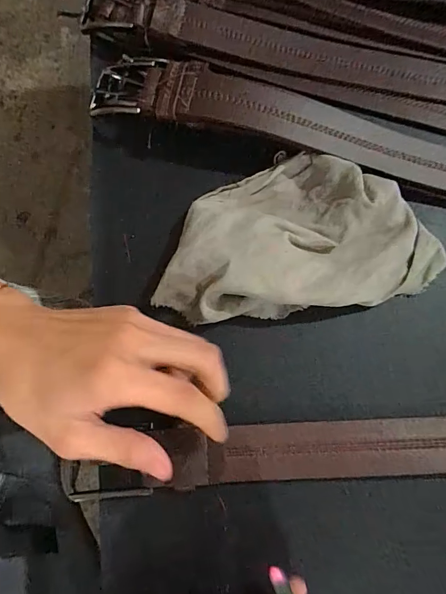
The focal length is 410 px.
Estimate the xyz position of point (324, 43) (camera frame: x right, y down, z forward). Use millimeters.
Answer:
(81, -202, 317)

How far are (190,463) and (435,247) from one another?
21.7cm

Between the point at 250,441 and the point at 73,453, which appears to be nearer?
the point at 73,453

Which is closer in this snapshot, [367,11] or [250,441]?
[250,441]

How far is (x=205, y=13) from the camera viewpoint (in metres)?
0.31

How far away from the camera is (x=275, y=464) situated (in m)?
0.26

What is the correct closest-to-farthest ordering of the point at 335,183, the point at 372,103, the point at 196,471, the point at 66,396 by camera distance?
1. the point at 66,396
2. the point at 196,471
3. the point at 335,183
4. the point at 372,103

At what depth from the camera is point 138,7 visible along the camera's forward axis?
0.986 feet

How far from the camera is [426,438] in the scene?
26.3 centimetres

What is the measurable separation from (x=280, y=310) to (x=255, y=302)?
2.0 cm

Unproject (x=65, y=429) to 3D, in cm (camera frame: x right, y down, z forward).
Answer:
(-8.2, 6.9, 21.2)

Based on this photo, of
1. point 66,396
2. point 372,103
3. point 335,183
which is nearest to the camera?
point 66,396

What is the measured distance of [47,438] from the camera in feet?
0.71

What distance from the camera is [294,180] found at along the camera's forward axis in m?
0.30

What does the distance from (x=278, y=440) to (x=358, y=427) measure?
0.172 ft

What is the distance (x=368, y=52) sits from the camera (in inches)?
12.64

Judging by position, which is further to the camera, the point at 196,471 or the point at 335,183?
the point at 335,183

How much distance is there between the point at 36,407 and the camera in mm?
213

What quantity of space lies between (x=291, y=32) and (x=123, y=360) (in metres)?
0.29

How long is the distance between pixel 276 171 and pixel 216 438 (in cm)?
18.8

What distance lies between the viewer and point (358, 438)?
0.26m

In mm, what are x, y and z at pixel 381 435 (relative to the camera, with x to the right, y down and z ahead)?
(101, 88, 264)

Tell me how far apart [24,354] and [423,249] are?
0.26 meters
